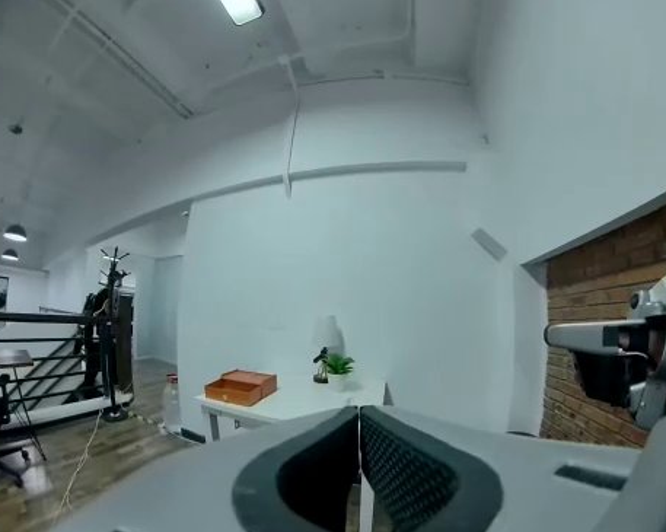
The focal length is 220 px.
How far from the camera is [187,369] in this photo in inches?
62.69

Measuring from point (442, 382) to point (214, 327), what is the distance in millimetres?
1665

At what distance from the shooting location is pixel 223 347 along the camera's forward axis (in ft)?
5.008

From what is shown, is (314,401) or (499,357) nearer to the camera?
(314,401)

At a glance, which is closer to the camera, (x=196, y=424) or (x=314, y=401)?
(x=314, y=401)

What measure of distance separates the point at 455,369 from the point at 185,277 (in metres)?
2.194

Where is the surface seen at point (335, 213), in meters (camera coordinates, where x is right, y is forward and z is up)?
(0.017, 1.498, 0.357)

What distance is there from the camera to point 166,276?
4.657 metres

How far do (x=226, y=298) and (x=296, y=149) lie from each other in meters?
1.261

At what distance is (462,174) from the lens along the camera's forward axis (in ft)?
4.354

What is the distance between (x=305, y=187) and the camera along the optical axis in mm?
1616

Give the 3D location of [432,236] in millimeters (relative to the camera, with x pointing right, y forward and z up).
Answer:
(608, 1291, 193)

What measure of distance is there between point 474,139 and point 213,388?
2.157m

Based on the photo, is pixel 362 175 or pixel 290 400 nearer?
pixel 290 400

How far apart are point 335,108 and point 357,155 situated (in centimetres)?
57.2

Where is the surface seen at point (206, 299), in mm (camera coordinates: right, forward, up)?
(-1031, 1662, -247)

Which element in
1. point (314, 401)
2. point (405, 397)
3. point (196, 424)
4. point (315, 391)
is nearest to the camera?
point (314, 401)

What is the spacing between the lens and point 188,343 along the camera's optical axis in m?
1.635

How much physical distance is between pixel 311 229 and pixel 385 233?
0.503m

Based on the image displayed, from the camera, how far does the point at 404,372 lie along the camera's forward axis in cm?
115.4

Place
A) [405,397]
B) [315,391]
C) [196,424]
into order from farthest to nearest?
[196,424] → [405,397] → [315,391]

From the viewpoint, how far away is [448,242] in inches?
49.47

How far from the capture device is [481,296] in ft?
3.712
